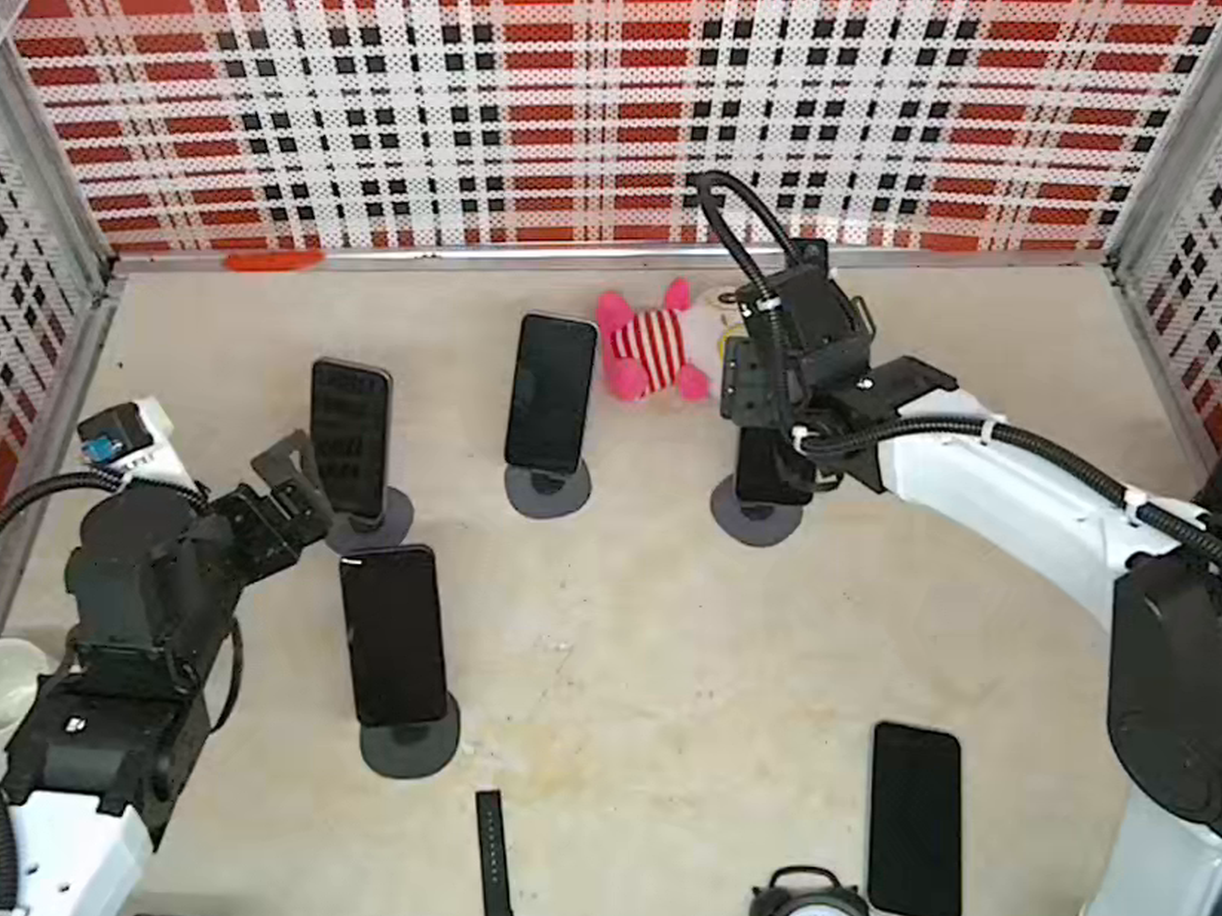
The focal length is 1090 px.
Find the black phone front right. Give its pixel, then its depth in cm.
(913, 869), 81.4 cm
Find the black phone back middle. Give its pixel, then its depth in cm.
(554, 367), 94.6 cm
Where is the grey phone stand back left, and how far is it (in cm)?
(392, 530), 101.3 cm
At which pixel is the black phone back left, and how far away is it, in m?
(352, 403), 0.924 m
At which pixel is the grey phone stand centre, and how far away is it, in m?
(757, 523), 1.018 m
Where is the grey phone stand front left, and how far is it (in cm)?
(391, 747), 88.3 cm
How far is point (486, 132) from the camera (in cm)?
116.5
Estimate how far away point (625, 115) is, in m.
1.15
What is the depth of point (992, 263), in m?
1.26
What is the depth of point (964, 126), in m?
1.17
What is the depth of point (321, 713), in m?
0.90
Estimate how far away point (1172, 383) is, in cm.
117.9
